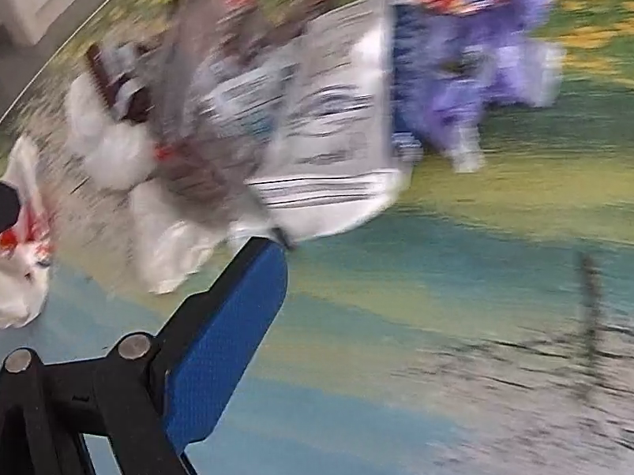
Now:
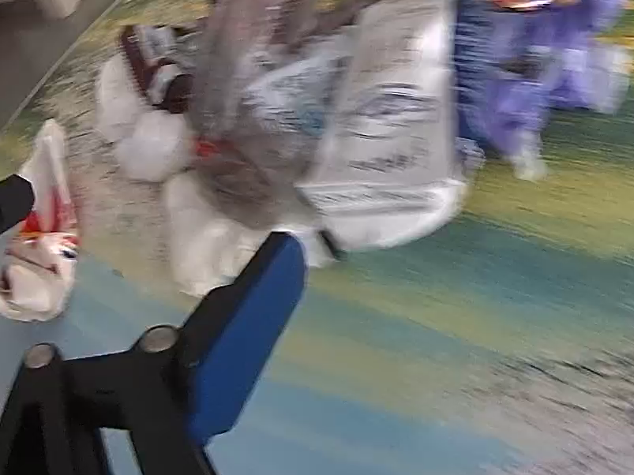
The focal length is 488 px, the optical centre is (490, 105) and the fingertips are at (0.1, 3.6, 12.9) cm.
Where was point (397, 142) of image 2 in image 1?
[337, 138]
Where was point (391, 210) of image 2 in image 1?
[332, 200]
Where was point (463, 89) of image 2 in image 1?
[401, 88]
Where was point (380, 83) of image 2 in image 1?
[323, 86]
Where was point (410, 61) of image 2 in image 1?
[350, 64]
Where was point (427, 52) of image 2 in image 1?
[367, 55]
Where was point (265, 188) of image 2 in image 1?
[220, 187]
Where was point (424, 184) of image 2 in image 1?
[361, 174]
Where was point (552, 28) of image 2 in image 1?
[485, 29]
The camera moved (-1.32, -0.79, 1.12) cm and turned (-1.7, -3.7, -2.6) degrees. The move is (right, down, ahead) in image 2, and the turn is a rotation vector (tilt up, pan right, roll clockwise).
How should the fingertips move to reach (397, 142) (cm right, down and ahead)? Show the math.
In image 1: (337, 138)
Lens distortion: too large to triangulate
Depth by eye: about 16.4 cm
Right of the camera = (x - centre x) * depth / focal length = (397 - 490) * 16.4 / 488 = -3.1 cm
Down from the camera = (y - centre y) * depth / focal length = (142 - 105) * 16.4 / 488 = 1.2 cm
Offset = (right, down, depth) - fingertips = (-3.1, 1.2, 16.4) - (0.1, 3.6, 12.9) = (-3.2, -2.4, 3.5) cm
Would closing now pinch that exact spot? no
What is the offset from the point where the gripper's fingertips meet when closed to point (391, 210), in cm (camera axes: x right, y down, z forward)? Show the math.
In image 1: (332, 200)
Lens distortion: small
Corrected for the turn = (332, 200) rotated by (1.7, 3.7, 2.6) degrees = (363, 177)
Shift in y = 177 - 210 = -33 px
Pixels from centre = 177 - 105 = 72 px
Depth = (focal length * move down - pixels from centre * move ahead) / shift = (488 * (-0.79) - 72 * 1.12) / (-33) = (-385.52 - 80.64) / (-33) = -466.16 / (-33) = 14.1 cm
Right of the camera: about -3.0 cm
Down from the camera: about 3.2 cm
Offset = (right, down, depth) - fingertips = (-3.0, 3.2, 14.1) - (0.1, 3.6, 12.9) = (-3.1, -0.4, 1.2) cm
Would closing now pinch that exact spot? maybe
